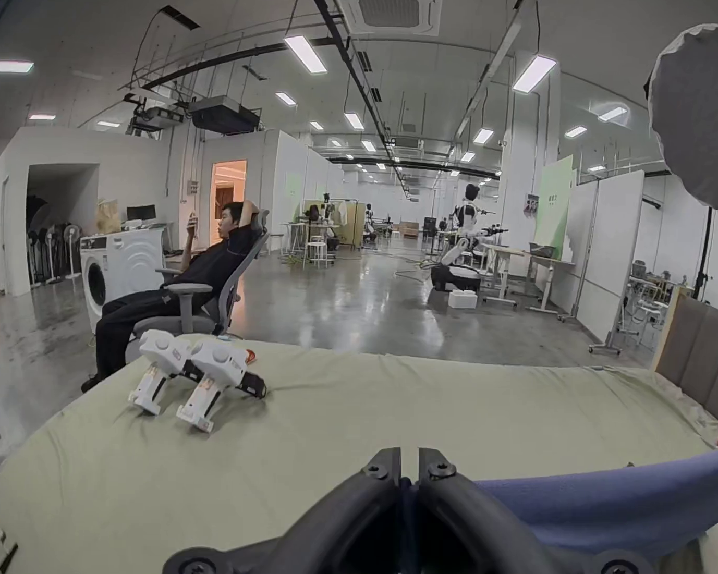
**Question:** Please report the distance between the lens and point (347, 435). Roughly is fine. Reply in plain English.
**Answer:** 0.6 metres.

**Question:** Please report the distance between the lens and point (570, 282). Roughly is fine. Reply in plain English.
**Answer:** 3.1 metres.

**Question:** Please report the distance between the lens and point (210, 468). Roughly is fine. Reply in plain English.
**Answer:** 0.5 metres.

